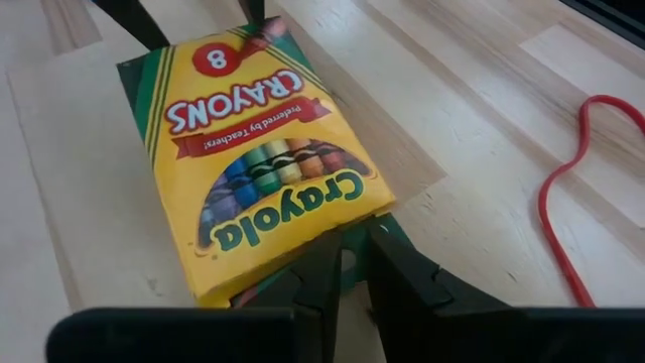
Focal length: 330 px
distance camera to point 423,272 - 7.2 cm
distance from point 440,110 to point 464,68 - 3.1 cm
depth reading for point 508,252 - 11.0 cm
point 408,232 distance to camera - 11.3 cm
